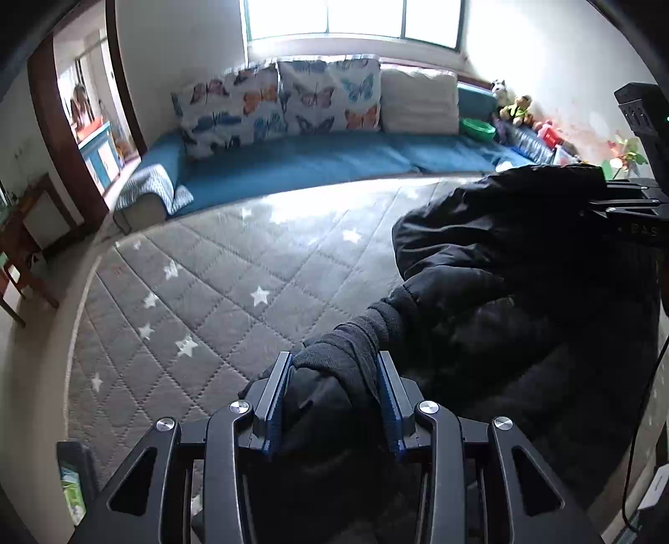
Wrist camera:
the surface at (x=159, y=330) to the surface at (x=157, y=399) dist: 9.5 cm
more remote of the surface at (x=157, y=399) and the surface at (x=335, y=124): The surface at (x=335, y=124)
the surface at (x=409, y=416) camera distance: 7.0 cm
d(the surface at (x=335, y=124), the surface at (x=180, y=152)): 98.1 cm
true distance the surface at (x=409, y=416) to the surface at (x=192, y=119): 176.0 cm
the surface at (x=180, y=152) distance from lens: 111.3 cm
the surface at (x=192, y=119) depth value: 112.8 cm
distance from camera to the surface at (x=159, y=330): 28.3 cm
